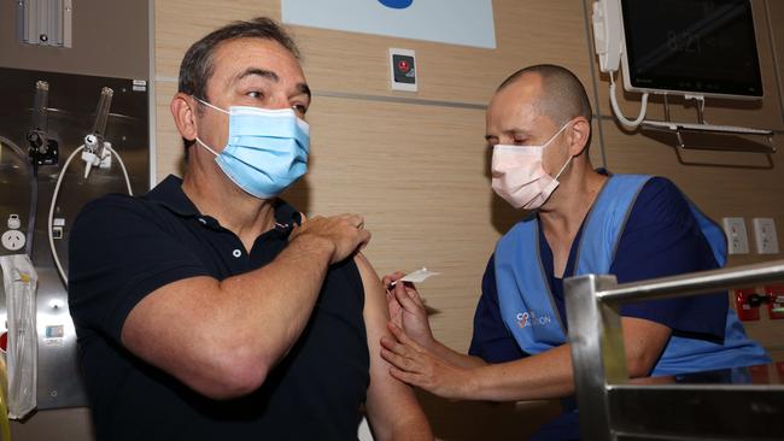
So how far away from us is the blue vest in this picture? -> I'd estimate 1.51 meters.
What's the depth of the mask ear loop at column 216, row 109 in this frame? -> Maybe 1.41 meters.
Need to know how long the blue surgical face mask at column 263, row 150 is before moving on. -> Approximately 0.18 meters.
